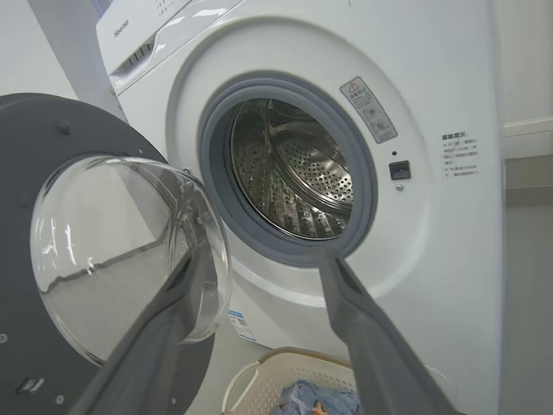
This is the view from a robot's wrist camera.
Question: For the spot at (x=276, y=218) and the spot at (x=459, y=144), whose distance to the camera is larger?
Answer: Checking the spot at (x=276, y=218) against the spot at (x=459, y=144), the farther from the camera turns out to be the spot at (x=276, y=218).

Question: camera to the spot at (x=521, y=172) distance pls
Answer: The distance from the camera to the spot at (x=521, y=172) comes out to 36.8 in.

Question: How much more depth does the spot at (x=227, y=396) have than the spot at (x=442, y=193)?
Answer: The camera's distance to the spot at (x=227, y=396) is greater than its distance to the spot at (x=442, y=193) by 6.4 in.

Question: From the camera, how far is the spot at (x=457, y=90)?
Answer: The spot at (x=457, y=90) has a depth from the camera of 10.1 in.

Question: I'd like the distance from the camera to the spot at (x=128, y=79).
Answer: The spot at (x=128, y=79) lies at roughly 19.5 in from the camera.

Question: Distance of the spot at (x=128, y=79) relative to the spot at (x=521, y=172)?
Answer: Measured in 3D, the distance from the spot at (x=521, y=172) to the spot at (x=128, y=79) is 44.6 in.

